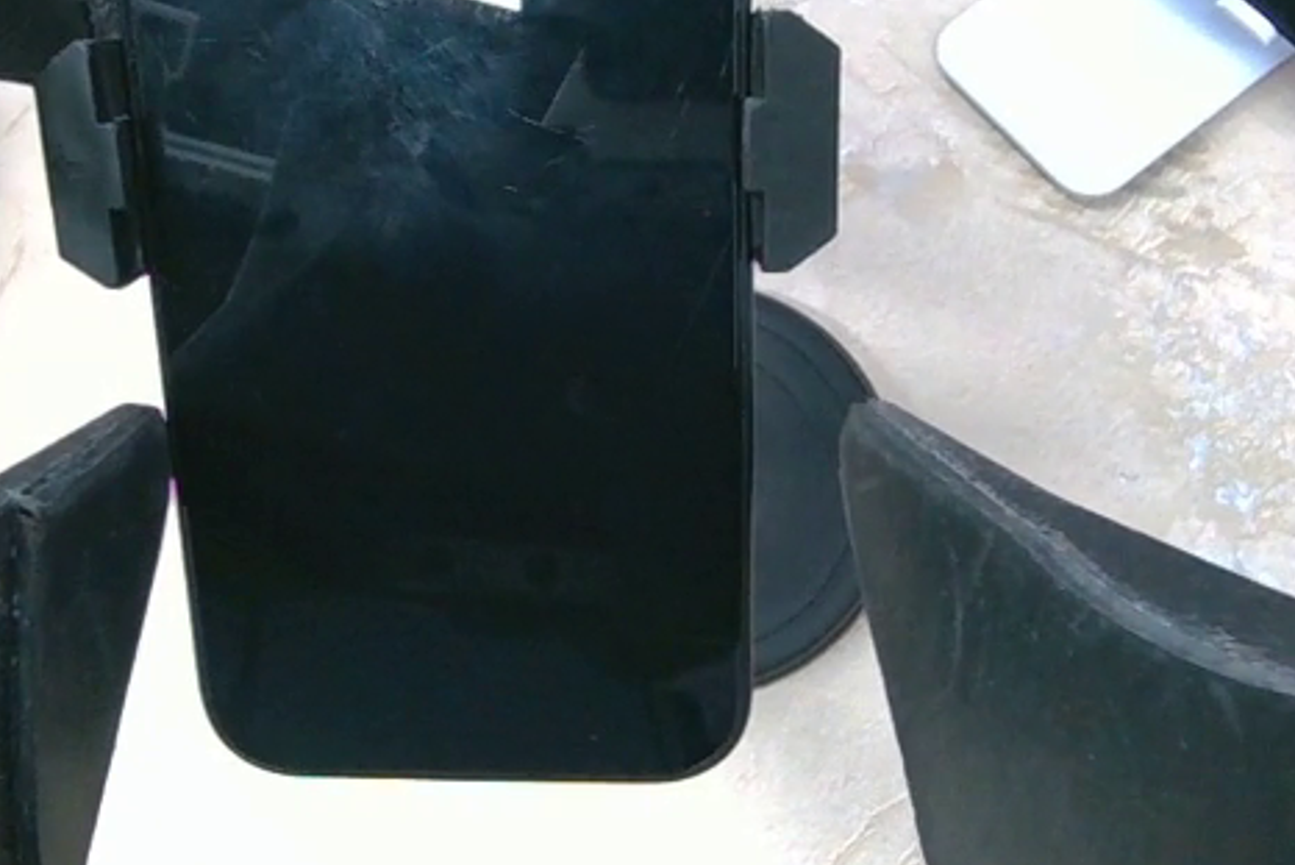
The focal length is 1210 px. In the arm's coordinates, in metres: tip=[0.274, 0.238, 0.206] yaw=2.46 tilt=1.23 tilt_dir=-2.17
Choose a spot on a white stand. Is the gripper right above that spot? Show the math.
White stand: pixel (1112, 45)
Spot straight below the gripper: (504, 426)
Offset right in the picture ≈ 0.126 m
Offset up in the picture ≈ 0.140 m
Picture right, in the arm's axes = (cos(yaw), sin(yaw)) = (cos(2.46), sin(2.46)) = (-0.777, 0.630)
Picture up, in the arm's axes = (-sin(yaw), cos(yaw)) = (-0.630, -0.777)
Move = offset right · picture right + offset up · picture up = 0.126 · (-0.777, 0.630) + 0.140 · (-0.630, -0.777) = (-0.186, -0.029) m
New position = tip + move = (0.274, 0.238) + (-0.186, -0.029) = (0.088, 0.209) m
Distance to move = √((-0.186)² + (-0.029)²) = 0.188 m
Lined up (within 0.02 m)? 0.188 ≥ 0.02, so no
